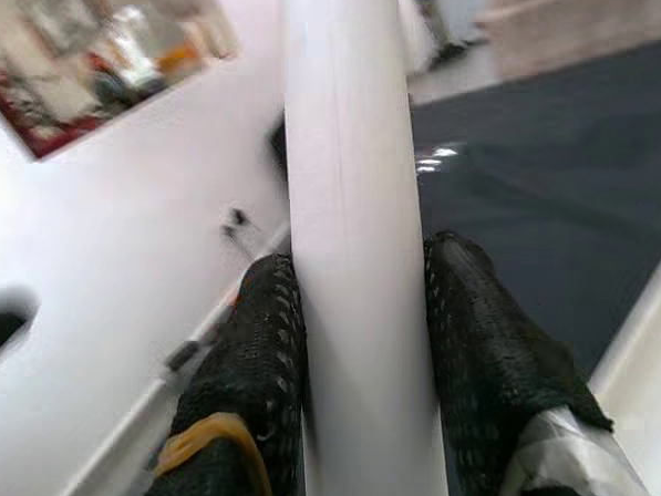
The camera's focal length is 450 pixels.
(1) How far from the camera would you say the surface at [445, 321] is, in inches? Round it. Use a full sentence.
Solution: The camera's distance to the surface at [445, 321] comes out to 3 inches.
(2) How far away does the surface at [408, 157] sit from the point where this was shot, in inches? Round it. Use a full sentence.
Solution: The distance from the camera to the surface at [408, 157] is 3 inches.
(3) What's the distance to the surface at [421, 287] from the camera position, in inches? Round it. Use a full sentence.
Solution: Relative to the camera, the surface at [421, 287] sits at a depth of 3 inches.
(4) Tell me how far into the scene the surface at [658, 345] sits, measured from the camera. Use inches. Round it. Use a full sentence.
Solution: In this image, the depth of the surface at [658, 345] is roughly 8 inches.
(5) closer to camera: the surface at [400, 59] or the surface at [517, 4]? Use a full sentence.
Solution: Between the surface at [400, 59] and the surface at [517, 4], the one that comes first in depth is the surface at [400, 59].
